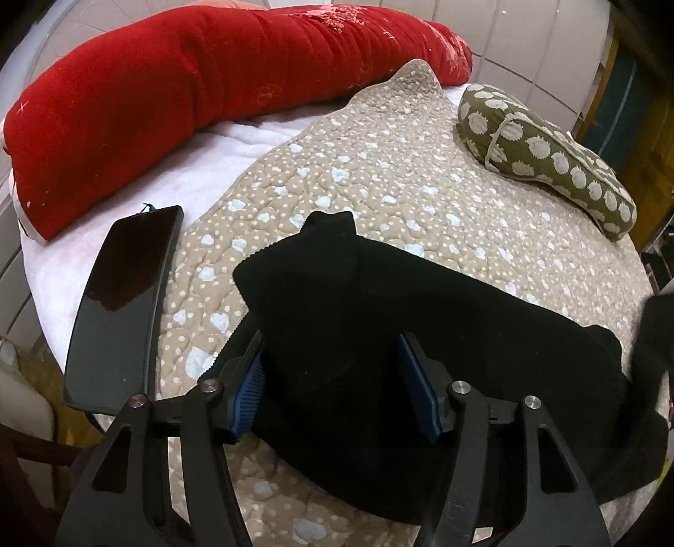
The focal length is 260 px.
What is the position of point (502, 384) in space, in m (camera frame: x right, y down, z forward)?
(0.095, 0.061, 0.114)

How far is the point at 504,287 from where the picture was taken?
0.172 metres

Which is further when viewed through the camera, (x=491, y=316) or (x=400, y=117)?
(x=400, y=117)

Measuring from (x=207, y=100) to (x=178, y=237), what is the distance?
163 mm

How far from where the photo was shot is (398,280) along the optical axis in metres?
0.143

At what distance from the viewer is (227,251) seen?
0.164 meters

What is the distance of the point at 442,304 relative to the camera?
138 millimetres

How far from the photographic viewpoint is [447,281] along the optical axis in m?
0.146

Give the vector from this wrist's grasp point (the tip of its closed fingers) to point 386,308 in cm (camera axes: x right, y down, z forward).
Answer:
(2.8, -1.8, 0.4)

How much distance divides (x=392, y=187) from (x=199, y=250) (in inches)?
6.81

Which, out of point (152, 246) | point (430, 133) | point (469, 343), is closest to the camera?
point (469, 343)

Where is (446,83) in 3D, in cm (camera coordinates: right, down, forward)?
(36.7, -62.3, 61.3)

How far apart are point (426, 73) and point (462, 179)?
335 mm

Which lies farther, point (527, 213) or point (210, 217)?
point (527, 213)

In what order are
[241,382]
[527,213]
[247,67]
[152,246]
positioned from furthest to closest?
[527,213], [247,67], [152,246], [241,382]

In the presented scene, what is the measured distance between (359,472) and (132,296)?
0.158 m

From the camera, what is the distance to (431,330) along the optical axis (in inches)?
5.15

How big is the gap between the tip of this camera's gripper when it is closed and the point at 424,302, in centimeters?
5.5

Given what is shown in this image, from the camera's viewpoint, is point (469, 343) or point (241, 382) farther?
point (469, 343)

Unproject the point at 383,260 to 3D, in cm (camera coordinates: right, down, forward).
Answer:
(2.9, -0.9, 14.9)

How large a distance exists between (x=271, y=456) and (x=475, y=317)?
133 mm

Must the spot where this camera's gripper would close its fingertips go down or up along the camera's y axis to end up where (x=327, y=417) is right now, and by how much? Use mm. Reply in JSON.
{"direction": "down", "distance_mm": 28}

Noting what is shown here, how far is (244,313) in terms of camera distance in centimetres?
14.0

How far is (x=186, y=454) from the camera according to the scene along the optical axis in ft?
0.148

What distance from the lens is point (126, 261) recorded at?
0.453 ft

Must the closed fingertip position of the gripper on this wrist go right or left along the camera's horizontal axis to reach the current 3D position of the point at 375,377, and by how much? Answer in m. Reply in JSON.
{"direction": "right", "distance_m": 0.019}

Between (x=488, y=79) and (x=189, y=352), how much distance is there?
2202 mm
